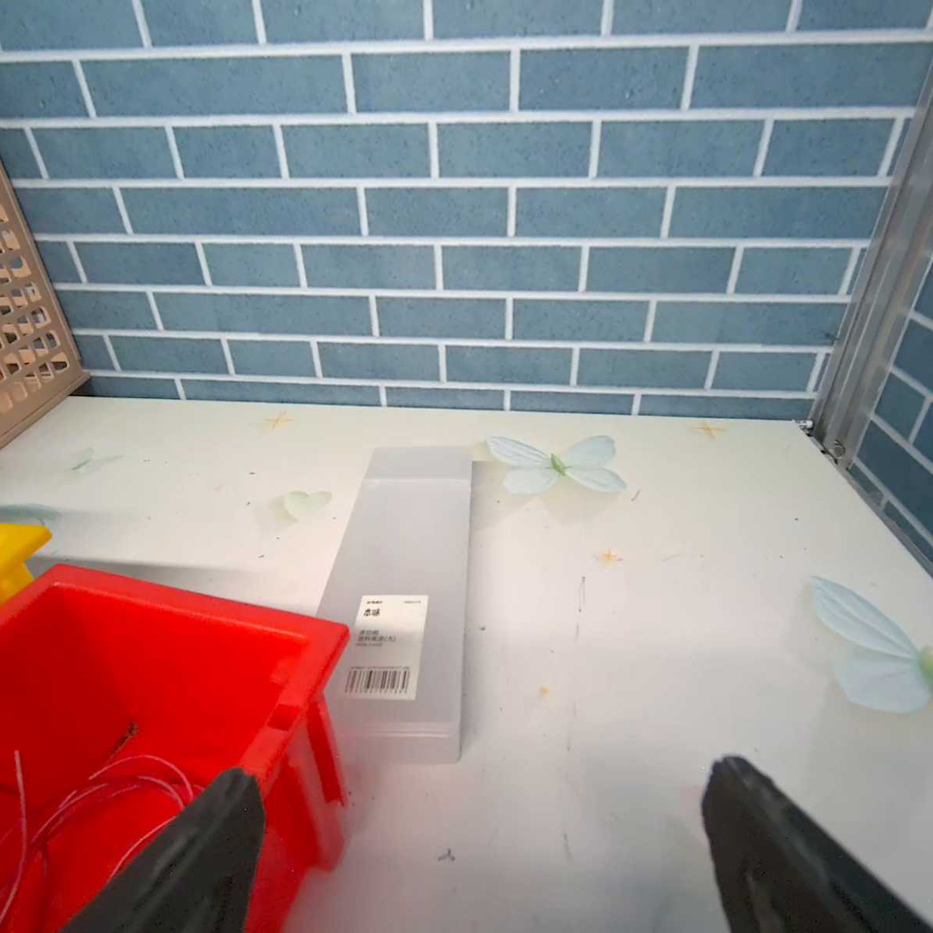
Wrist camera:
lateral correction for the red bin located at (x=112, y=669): 14.1cm left.
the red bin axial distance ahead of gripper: 8.9cm.
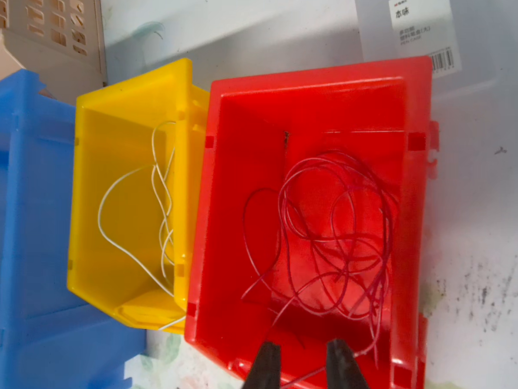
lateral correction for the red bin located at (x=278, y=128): 1.5cm left.
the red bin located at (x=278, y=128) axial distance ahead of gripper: 15.7cm.
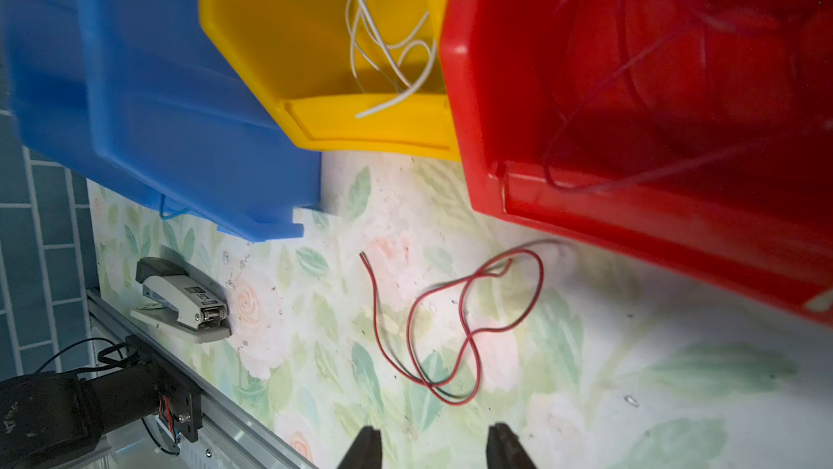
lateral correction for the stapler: 22.9cm left.
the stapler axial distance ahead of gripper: 17.9cm.
